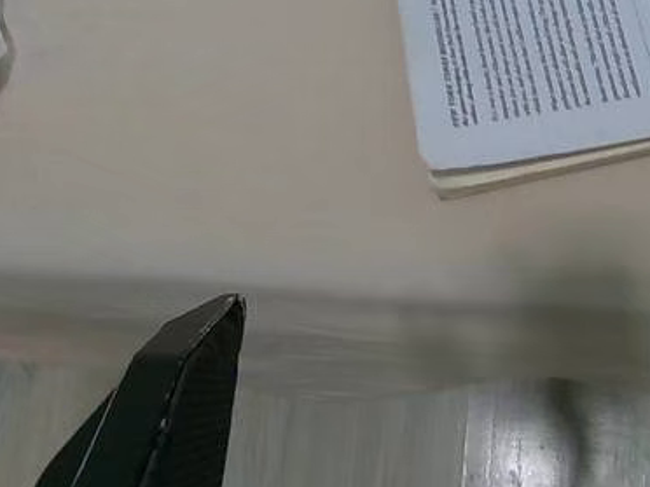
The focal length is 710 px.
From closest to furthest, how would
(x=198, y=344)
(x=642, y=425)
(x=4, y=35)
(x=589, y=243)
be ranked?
(x=198, y=344), (x=589, y=243), (x=4, y=35), (x=642, y=425)

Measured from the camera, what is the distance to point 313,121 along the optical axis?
33.0cm

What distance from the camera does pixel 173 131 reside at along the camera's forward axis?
0.356 metres

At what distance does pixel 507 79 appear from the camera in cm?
28.8

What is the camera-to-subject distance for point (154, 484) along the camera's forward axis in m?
0.074

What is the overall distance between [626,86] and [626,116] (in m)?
0.012

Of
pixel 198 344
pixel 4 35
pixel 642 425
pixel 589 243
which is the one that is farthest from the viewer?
pixel 642 425

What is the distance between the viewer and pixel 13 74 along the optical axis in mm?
397

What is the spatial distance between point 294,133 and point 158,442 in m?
0.266

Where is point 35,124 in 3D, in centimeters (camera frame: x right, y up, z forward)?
(-14.9, 6.2, 38.5)

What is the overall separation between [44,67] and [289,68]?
0.140m

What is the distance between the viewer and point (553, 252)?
0.285 meters

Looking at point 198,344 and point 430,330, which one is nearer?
point 198,344

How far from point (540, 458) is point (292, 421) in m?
0.257

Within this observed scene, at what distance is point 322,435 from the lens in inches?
29.36

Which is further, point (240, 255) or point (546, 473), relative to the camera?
point (546, 473)

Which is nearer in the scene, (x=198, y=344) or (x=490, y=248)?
(x=198, y=344)

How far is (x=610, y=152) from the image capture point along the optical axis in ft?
0.915

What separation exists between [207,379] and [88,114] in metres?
0.313

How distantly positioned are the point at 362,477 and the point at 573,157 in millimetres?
519

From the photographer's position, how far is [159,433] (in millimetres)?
77

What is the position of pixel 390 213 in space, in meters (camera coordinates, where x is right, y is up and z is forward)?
(0.029, 0.013, 0.310)

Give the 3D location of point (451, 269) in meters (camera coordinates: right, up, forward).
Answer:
(0.054, -0.011, 0.301)
